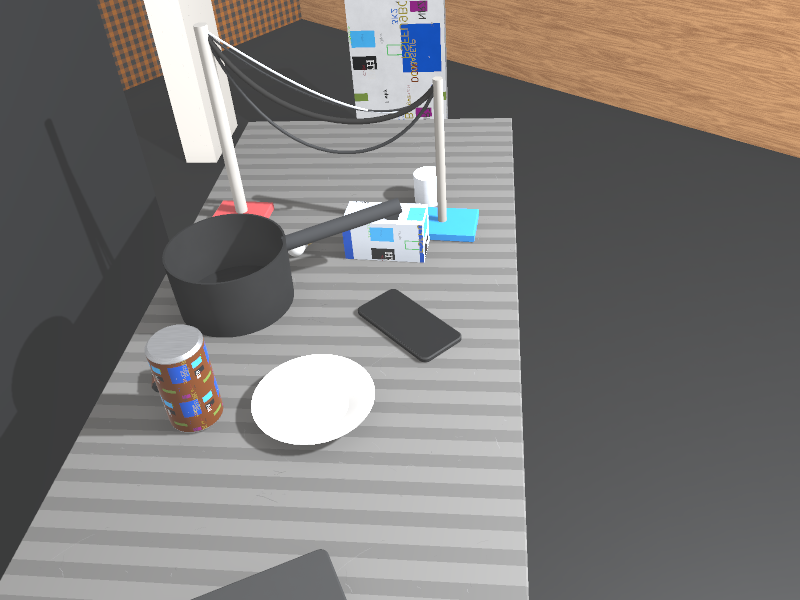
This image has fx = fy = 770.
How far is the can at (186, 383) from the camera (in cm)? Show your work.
Real span ≈ 13.0 cm
Opposite edges: (168, 327), (202, 429)
Span in the image = √((202 - 168)² + (429 - 327)²) = 108 px
Depth = focal length × real span / span in the image = 770 × 13.0 / 108 = 92.7 cm
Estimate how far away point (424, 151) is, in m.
1.44
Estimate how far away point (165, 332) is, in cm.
89.2
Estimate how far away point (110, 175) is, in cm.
153.3
